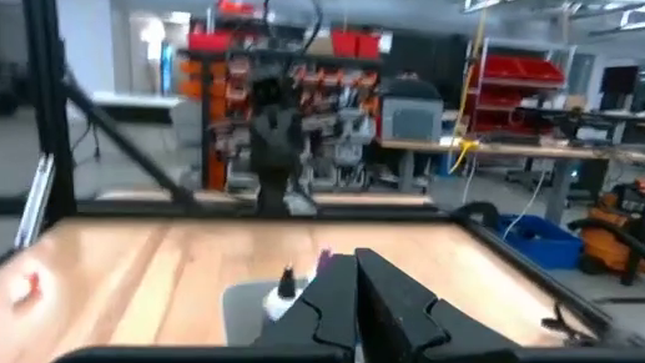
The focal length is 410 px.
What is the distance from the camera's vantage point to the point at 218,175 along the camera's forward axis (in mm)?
2520

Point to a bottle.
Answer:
(283, 295)

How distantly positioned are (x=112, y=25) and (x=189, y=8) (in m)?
0.83

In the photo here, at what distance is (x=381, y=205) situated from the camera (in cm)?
82.7

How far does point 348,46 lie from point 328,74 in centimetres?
18.9

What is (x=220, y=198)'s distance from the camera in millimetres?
776

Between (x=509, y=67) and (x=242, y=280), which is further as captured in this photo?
(x=509, y=67)

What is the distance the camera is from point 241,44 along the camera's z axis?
229.2 centimetres

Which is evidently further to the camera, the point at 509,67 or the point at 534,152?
the point at 509,67

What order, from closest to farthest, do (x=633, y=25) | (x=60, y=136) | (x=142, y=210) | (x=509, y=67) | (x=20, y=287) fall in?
1. (x=20, y=287)
2. (x=60, y=136)
3. (x=142, y=210)
4. (x=509, y=67)
5. (x=633, y=25)

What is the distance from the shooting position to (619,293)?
7.594 feet

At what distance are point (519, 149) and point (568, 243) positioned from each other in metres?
0.66

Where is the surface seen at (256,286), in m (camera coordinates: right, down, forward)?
(-0.059, 0.093, 0.353)

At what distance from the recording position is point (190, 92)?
254.7cm

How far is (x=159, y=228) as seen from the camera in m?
0.66

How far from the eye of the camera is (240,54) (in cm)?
222.2

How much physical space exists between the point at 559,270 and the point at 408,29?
3.25m

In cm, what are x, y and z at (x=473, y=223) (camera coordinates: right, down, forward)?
(28.4, 8.0, 76.3)
